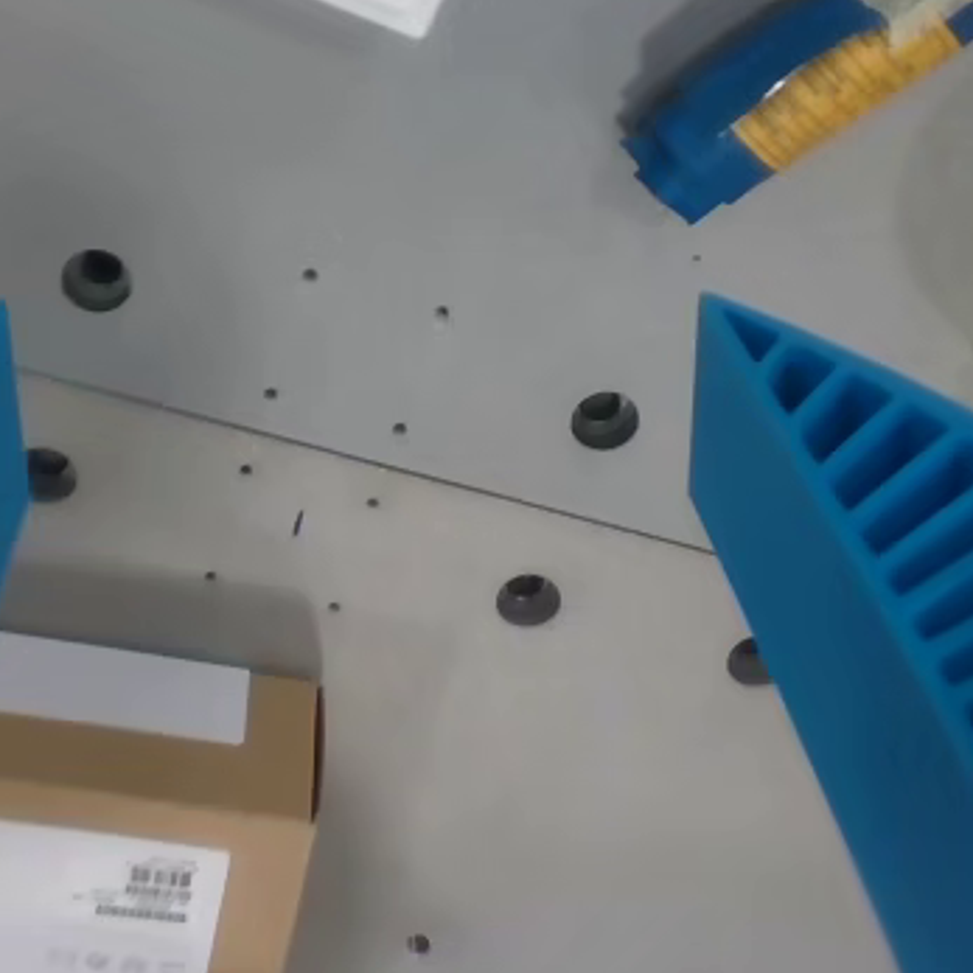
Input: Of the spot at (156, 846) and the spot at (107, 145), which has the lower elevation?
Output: spot at (107, 145)
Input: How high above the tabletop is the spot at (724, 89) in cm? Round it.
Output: 3
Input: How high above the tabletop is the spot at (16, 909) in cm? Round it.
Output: 7
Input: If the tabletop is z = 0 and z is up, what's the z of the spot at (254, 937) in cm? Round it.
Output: 6
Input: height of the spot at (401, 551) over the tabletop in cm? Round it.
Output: 0
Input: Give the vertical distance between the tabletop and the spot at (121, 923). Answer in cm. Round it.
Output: 7
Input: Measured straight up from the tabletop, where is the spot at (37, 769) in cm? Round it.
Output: 6
